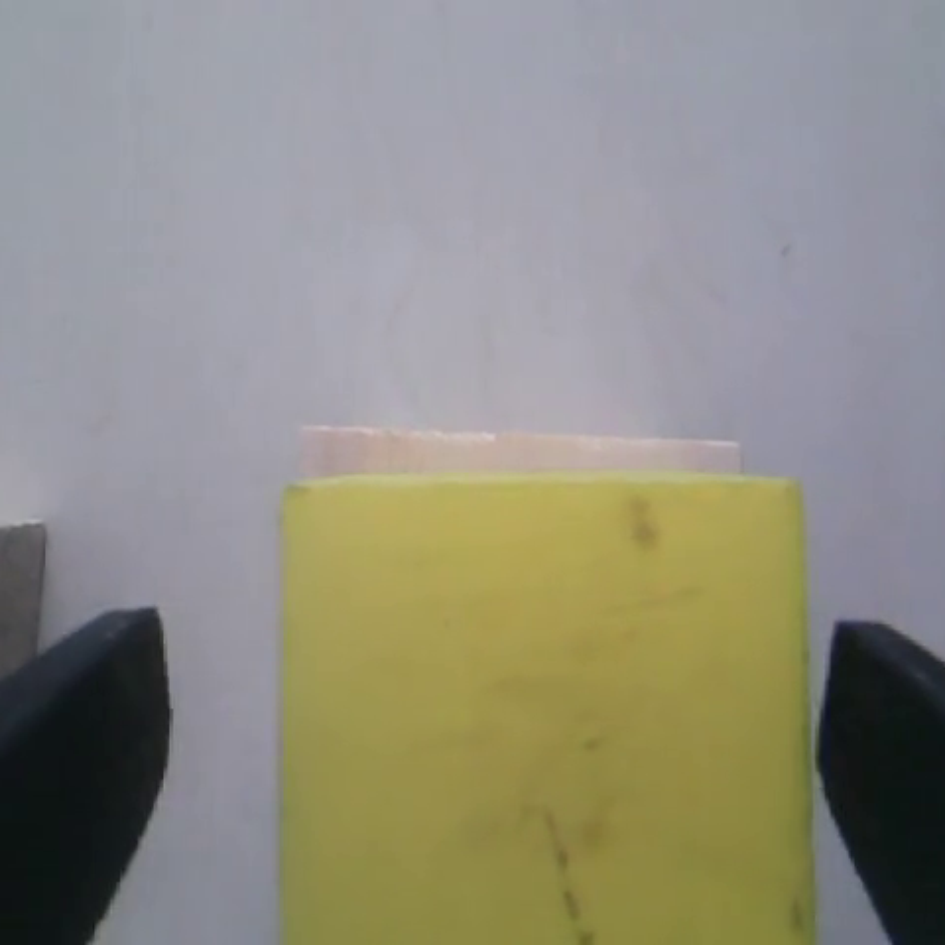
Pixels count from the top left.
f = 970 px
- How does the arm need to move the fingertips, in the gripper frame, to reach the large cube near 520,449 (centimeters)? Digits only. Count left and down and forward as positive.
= (-0.3, -0.7, 6.1)
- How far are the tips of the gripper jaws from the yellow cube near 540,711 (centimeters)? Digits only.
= 1.4
